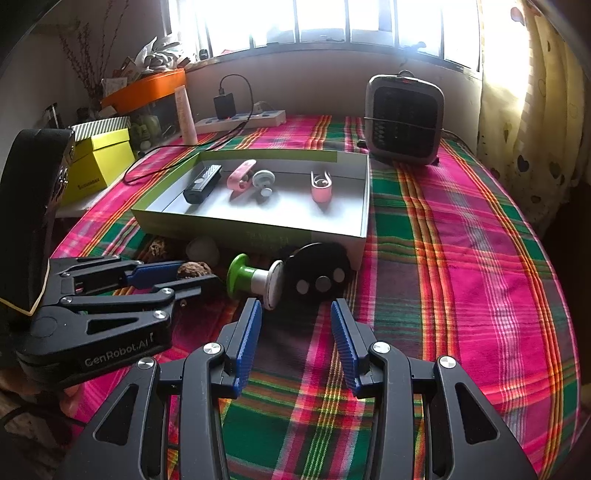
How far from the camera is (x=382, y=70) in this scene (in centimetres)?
43.5

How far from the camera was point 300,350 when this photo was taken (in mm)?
131

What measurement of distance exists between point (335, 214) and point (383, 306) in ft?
0.342

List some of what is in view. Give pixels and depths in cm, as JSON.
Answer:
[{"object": "black disc", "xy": [320, 274], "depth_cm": 14.8}]

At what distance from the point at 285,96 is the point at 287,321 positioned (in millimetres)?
624

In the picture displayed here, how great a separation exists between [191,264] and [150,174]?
30.3cm

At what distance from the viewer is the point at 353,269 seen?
0.548ft

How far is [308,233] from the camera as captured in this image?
155mm

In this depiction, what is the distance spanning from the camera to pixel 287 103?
558mm

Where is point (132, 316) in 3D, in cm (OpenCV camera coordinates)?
(-7.3, 3.1, 8.1)

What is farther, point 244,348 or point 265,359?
point 265,359

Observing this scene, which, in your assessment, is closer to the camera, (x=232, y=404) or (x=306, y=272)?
(x=232, y=404)

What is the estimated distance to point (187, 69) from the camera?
1.629 ft

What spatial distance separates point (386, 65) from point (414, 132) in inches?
14.62

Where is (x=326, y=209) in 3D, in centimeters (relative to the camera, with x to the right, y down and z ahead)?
(3.2, -3.9, 22.5)

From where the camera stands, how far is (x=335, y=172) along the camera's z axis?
0.265 m

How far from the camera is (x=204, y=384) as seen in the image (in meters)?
0.058

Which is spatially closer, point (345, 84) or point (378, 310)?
point (378, 310)
